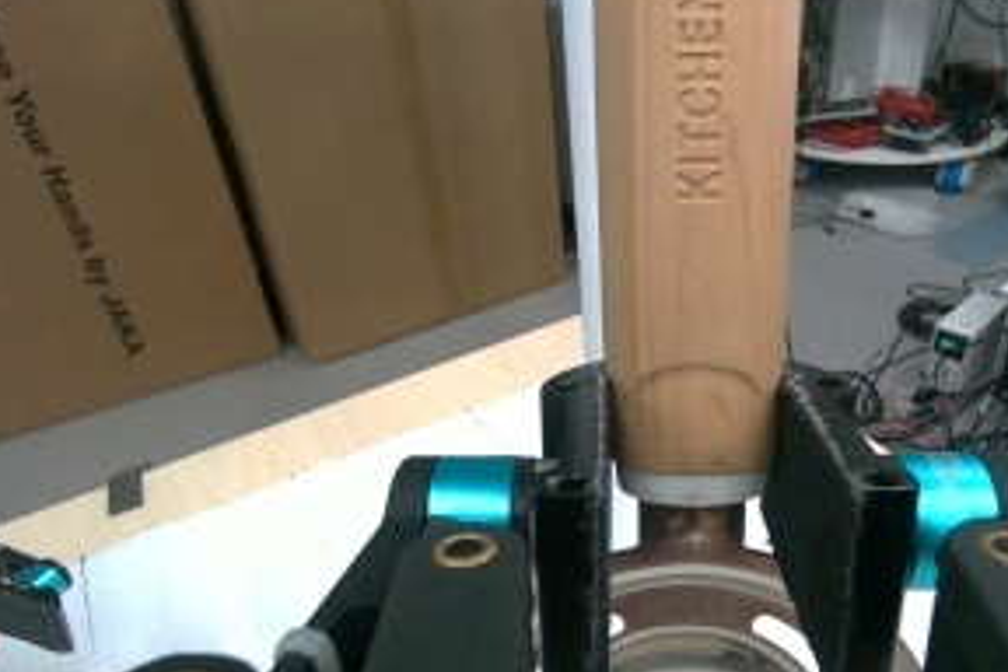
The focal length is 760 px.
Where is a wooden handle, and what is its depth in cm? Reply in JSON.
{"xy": [698, 36], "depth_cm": 8.8}
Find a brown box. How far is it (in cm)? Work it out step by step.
Position in the image: (379, 75)
Edge pixels: (243, 174), (549, 74)
Size in the image = √((549 - 243)² + (174 - 74)²) = 322 px
True size ≈ 74.2 cm
Distance from the camera = focal length · true size / size in the image = 760 · 74.2 / 322 = 175.1 cm
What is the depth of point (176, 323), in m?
1.685
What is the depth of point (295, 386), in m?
1.757
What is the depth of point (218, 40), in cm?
141.9
